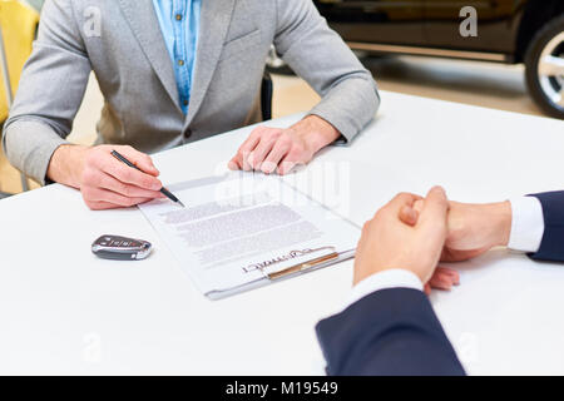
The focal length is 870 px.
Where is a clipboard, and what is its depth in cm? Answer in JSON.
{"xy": [288, 271], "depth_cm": 101.7}
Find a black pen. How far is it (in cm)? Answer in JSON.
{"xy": [139, 169], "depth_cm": 118.9}
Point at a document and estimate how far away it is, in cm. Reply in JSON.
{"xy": [247, 229], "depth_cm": 110.7}
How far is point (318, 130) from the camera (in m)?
1.415
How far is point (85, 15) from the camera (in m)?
1.455
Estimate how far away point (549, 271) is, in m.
1.020
